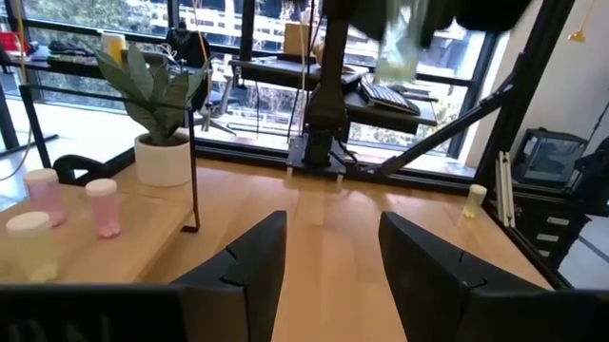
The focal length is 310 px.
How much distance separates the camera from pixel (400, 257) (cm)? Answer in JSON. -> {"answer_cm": 8.6}
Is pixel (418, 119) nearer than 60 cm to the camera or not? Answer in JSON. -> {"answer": false}
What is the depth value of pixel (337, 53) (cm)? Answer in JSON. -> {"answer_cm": 57.3}
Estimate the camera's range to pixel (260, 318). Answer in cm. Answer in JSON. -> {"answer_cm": 6.8}
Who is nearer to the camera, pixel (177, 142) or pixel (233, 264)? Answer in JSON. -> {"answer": "pixel (233, 264)"}
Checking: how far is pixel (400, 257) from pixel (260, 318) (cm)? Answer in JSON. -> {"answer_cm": 4.2}
